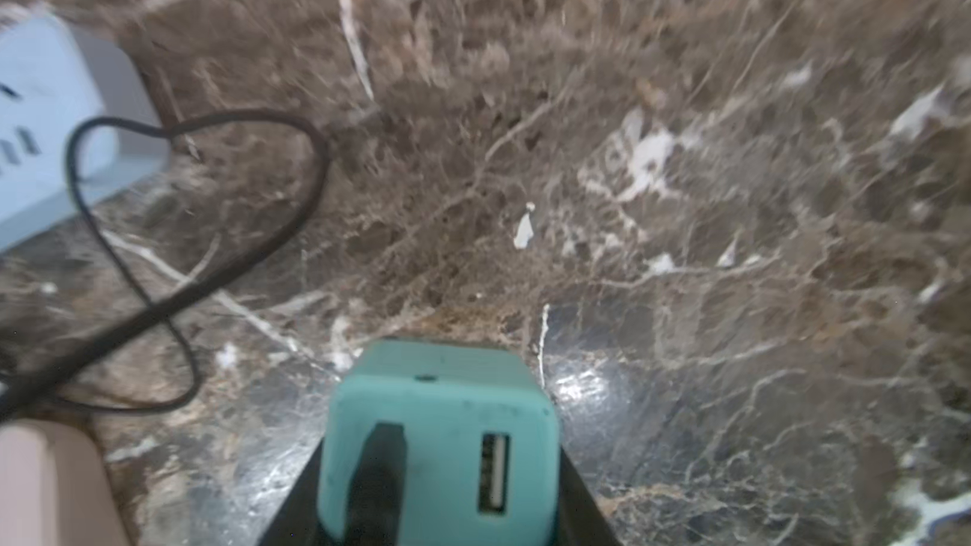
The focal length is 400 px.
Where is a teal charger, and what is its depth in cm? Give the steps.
Location: (473, 411)
Endpoints: (325, 436), (558, 458)
Apparent size = sqrt((558 - 325)**2 + (458 - 436)**2) = 234 px
Physical size ~ 3.9 cm
Distance from the camera = focal length * physical size / apparent size = 400 * 3.9 / 234 = 6.7 cm
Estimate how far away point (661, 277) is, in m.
0.141
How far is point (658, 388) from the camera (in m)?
0.143
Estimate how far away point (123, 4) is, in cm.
13.9
